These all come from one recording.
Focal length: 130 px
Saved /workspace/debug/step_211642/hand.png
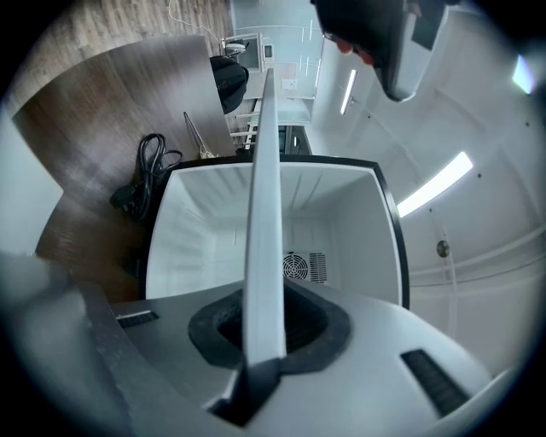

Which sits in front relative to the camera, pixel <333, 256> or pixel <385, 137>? Pixel <333, 256>.
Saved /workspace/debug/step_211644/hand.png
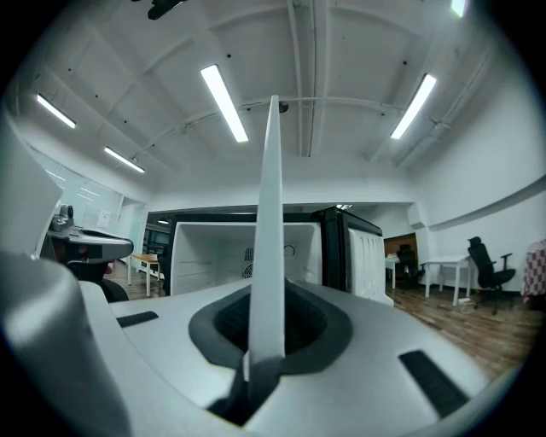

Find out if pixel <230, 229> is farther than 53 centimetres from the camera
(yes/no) No.
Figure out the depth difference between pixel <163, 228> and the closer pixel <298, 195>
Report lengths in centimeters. Approx. 118.7 centimetres.
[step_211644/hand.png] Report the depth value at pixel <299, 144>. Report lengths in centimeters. Approx. 254.3 centimetres.
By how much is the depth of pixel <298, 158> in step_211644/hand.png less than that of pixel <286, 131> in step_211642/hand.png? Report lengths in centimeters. 132.5 centimetres.
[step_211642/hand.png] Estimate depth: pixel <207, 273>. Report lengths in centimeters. Approx. 27.6 centimetres.
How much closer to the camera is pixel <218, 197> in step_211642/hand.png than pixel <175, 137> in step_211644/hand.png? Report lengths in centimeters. 195.1 centimetres.
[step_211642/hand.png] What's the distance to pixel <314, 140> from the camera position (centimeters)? Approx. 351.8 centimetres.
